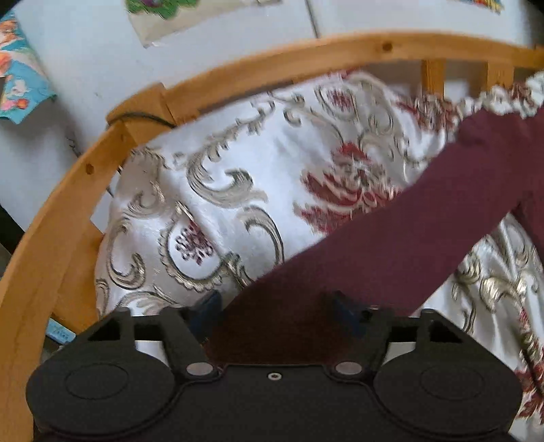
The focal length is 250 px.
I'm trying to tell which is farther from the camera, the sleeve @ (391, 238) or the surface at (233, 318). The sleeve @ (391, 238)
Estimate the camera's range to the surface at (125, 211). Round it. 23 centimeters
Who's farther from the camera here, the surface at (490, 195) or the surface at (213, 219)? The surface at (490, 195)
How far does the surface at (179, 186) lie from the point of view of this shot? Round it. 22 centimeters
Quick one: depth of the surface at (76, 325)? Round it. 18 centimeters
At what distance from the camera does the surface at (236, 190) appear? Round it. 21 centimeters
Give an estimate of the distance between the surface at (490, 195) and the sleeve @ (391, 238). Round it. 17 centimeters
